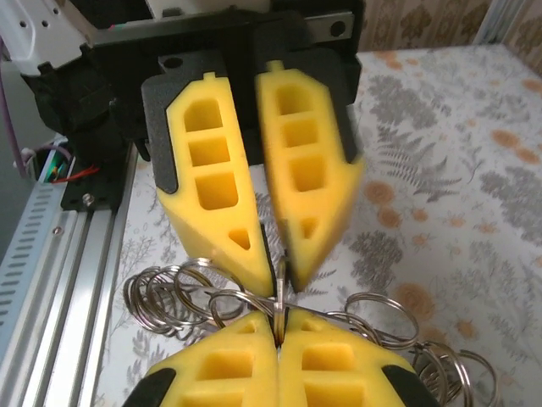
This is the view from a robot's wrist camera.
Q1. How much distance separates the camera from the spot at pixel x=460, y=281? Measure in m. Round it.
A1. 0.35 m from the camera.

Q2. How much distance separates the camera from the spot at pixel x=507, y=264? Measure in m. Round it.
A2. 0.37 m from the camera.

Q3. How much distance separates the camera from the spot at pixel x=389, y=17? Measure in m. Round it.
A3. 0.69 m from the camera.

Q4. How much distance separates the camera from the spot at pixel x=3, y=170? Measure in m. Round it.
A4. 0.46 m from the camera.

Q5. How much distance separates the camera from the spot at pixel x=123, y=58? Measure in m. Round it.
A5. 0.11 m from the camera.

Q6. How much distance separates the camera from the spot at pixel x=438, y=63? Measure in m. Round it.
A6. 0.63 m from the camera.

